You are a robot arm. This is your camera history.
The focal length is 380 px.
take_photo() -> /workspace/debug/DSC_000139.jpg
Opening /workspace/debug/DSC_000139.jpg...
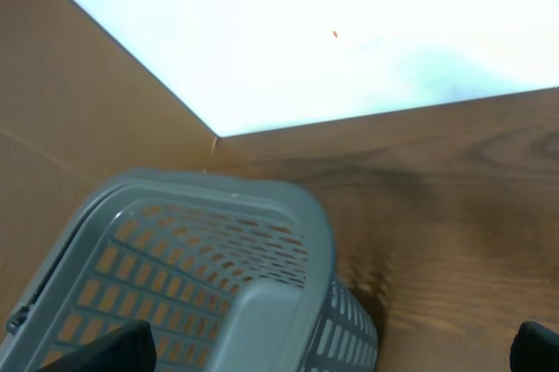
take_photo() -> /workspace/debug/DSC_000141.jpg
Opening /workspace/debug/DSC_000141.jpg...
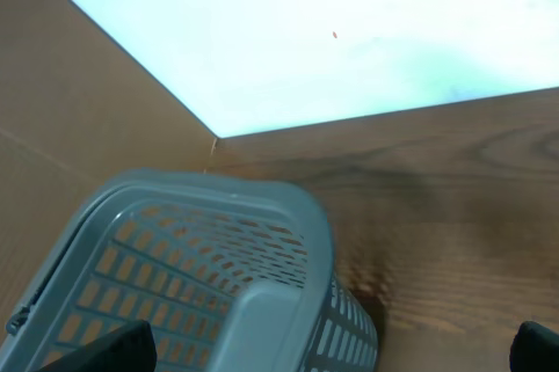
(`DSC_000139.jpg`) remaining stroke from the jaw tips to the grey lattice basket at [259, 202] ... 0.189 m
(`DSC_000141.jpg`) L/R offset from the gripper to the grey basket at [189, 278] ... left by 0.180 m
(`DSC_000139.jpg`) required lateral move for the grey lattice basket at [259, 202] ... left
